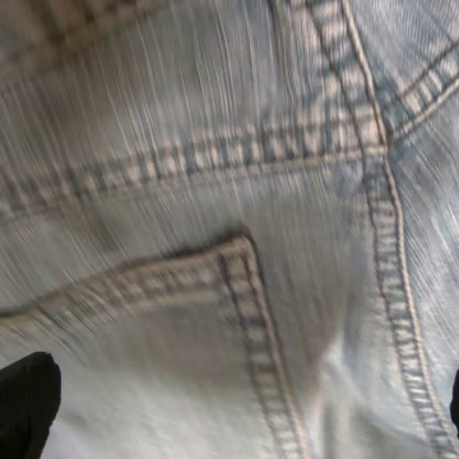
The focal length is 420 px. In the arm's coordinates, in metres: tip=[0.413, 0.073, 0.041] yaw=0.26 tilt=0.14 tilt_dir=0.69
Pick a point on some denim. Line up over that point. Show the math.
Denim: at (273, 203)
Going straight down, the gripper lands at: (238, 274)
Error right in the picture ~ 0.012 m
Error up in the picture ~ 0.025 m
Picture right, in the arm's axes = (cos(yaw), sin(yaw)) = (cos(0.26), sin(0.26)) = (0.966, 0.257)
Picture up, in the arm's axes = (-sin(yaw), cos(yaw)) = (-0.257, 0.966)
Move = error right * picture right + error up * picture up = 0.012 * (0.966, 0.257) + 0.025 * (-0.257, 0.966) = (0.005, 0.027) m
Target = tip + move = (0.413, 0.073) + (0.005, 0.027) = (0.418, 0.100) m
Distance to move = sqrt(0.005**2 + 0.027**2) = 0.027 m
Lined up to begin with (within 0.02 m)? 0.027 >= 0.02, so no
